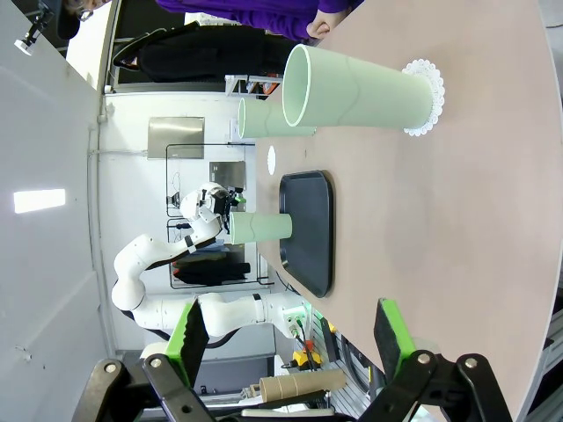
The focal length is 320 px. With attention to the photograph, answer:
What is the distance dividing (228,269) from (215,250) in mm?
337

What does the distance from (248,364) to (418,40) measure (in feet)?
17.54

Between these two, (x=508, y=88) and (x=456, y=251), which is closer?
(x=508, y=88)

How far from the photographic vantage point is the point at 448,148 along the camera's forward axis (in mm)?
310

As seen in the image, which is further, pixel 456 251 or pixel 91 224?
pixel 91 224

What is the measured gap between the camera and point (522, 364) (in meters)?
0.21

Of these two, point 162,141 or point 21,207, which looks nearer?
point 21,207

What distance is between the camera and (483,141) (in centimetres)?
26.2

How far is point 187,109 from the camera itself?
167.18 inches

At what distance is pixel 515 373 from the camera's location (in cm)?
21.6

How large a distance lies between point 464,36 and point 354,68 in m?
0.13

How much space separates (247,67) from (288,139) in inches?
70.33

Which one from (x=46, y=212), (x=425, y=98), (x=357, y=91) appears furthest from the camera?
(x=46, y=212)

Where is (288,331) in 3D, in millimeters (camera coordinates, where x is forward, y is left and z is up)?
(1142, -10, -419)

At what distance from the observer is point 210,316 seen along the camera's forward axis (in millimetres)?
1041

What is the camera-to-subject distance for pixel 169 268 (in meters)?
4.30

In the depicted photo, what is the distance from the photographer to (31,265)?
210.6 cm

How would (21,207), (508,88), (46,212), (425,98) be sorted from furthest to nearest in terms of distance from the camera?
1. (46,212)
2. (21,207)
3. (425,98)
4. (508,88)

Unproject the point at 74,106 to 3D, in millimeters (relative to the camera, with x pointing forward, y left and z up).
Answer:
(2985, 2467, 1314)

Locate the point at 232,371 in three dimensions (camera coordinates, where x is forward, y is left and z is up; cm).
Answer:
(486.6, 89.2, -252.9)

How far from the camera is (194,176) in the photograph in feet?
14.24

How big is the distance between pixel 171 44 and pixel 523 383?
8.399 feet

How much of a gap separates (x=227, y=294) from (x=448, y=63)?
4415 millimetres
